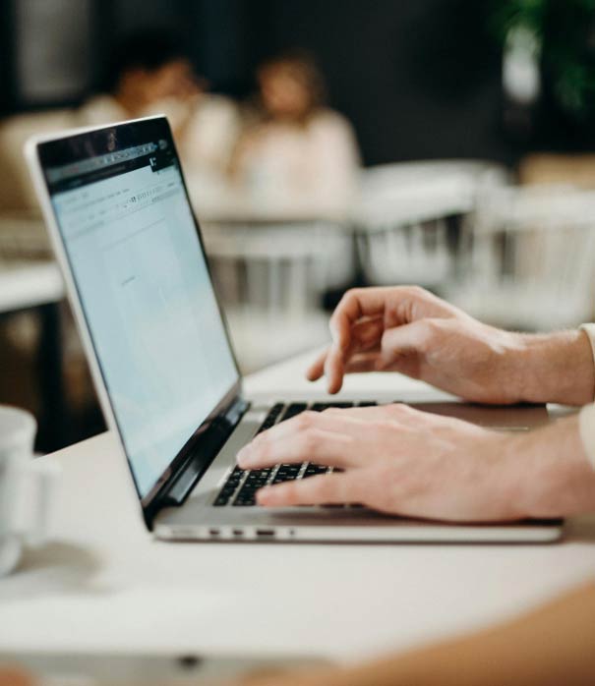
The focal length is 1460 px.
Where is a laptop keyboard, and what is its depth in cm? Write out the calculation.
Location: (279, 473)
Opposite edges: (216, 506), (372, 402)
Span in the image = √((372 − 216)² + (506 − 402)²) = 187 px
Actual span ≈ 12.5 cm
Depth = focal length × actual span / span in the image = 1460 × 12.5 / 187 = 97.6 cm
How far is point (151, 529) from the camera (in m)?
0.92
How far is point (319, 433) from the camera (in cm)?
94.6
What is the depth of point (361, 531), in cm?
90.6
